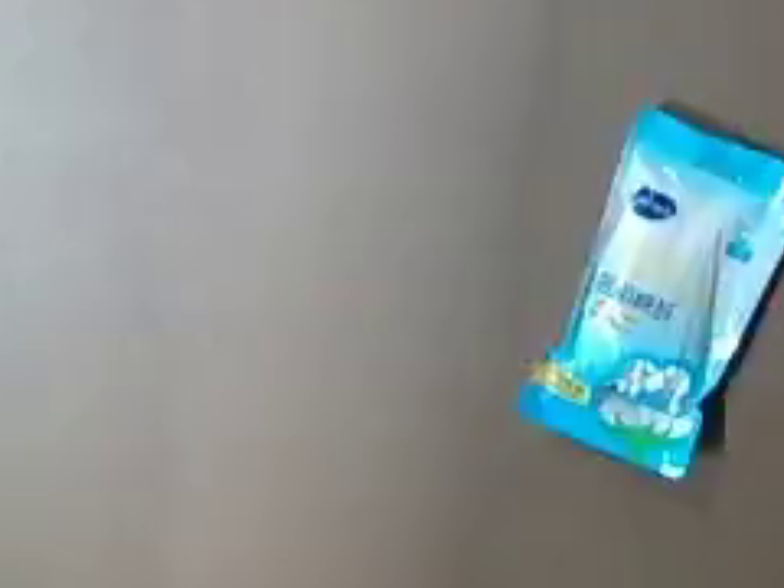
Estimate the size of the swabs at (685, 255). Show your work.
Physical size ~ 17.7 cm
Opposite edges: (602, 450), (737, 134)
Apparent size = sqrt((737 - 602)**2 + (450 - 134)**2) = 344 px
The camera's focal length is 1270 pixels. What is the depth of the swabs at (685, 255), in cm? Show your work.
Depth = focal length * physical size / apparent size = 1270 * 17.7 / 344 = 65.3 cm
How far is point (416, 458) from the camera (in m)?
0.69
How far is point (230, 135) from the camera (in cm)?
65.4
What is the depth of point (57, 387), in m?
0.70
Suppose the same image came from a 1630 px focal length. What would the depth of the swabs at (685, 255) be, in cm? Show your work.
Depth = focal length * physical size / apparent size = 1630 * 17.7 / 344 = 83.9 cm
